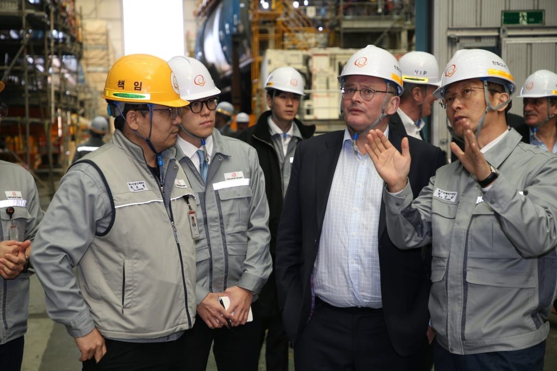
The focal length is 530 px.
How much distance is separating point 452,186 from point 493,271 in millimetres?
428

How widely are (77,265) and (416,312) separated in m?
1.60

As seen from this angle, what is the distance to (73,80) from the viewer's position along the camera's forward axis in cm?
2378

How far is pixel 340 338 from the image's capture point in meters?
2.57

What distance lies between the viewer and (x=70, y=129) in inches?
892

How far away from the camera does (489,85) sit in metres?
2.38

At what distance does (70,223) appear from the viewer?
2.24 metres

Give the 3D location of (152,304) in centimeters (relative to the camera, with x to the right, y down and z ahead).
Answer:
(-55, 52, 234)

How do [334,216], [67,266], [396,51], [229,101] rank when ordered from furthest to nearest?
[229,101] > [396,51] > [334,216] > [67,266]

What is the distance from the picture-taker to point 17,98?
1445 cm

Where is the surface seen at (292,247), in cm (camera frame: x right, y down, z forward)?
(8, 33, 283)

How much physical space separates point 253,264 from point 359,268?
25.8 inches

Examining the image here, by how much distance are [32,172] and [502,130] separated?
1311 centimetres

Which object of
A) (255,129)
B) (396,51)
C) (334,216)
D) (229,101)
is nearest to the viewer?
(334,216)

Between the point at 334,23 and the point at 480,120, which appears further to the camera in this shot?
the point at 334,23

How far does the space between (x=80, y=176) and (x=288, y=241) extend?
111cm

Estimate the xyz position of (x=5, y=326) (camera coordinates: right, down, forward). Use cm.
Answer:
(-136, 70, 266)

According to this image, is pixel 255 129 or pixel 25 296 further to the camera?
pixel 255 129

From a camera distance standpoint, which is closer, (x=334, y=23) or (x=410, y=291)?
(x=410, y=291)

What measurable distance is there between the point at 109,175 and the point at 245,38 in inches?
658

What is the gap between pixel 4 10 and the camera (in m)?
11.1

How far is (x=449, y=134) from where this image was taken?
6.78 meters

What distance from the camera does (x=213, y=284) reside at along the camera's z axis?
294cm
